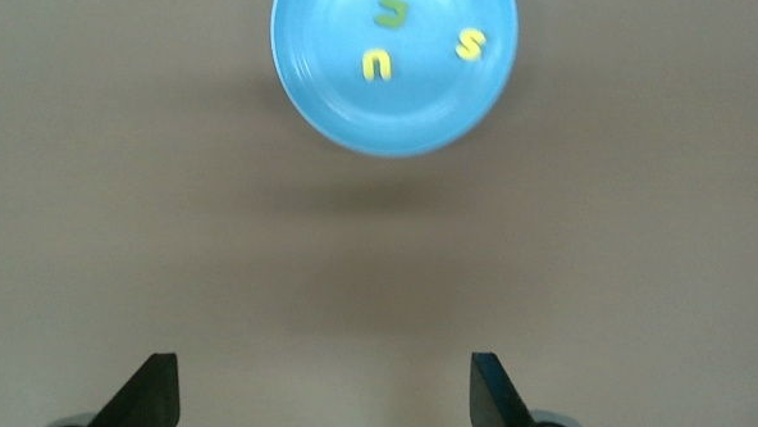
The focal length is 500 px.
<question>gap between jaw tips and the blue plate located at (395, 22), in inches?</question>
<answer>around 12.1 inches</answer>
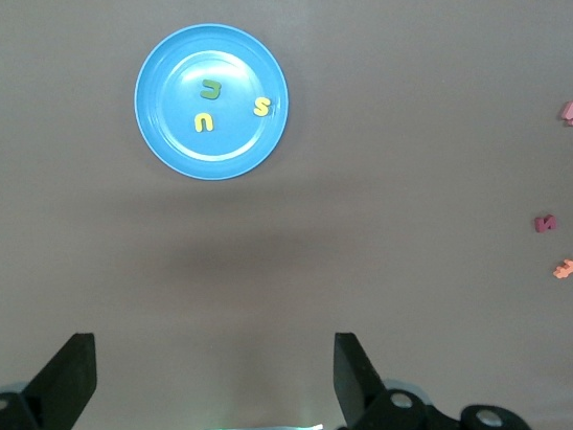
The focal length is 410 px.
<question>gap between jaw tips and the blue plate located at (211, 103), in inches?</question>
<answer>around 16.3 inches</answer>
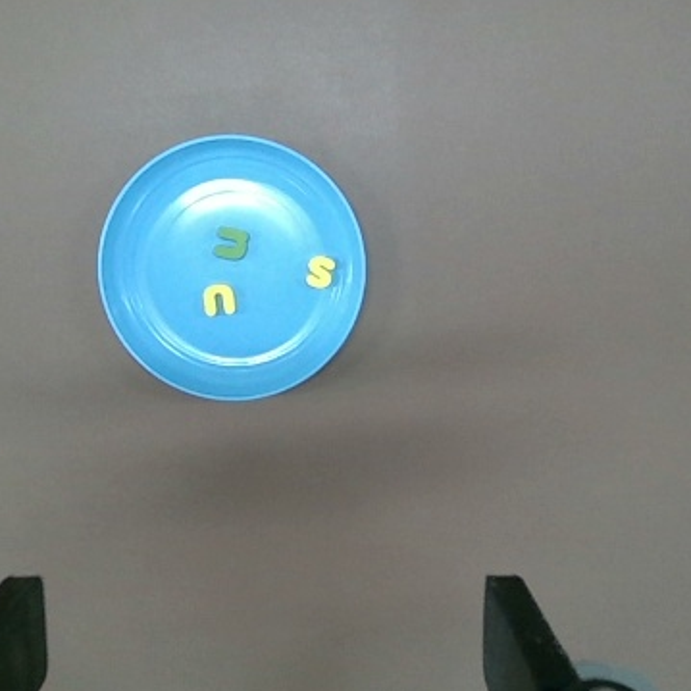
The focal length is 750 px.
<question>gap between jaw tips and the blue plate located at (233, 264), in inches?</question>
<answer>around 16.5 inches</answer>
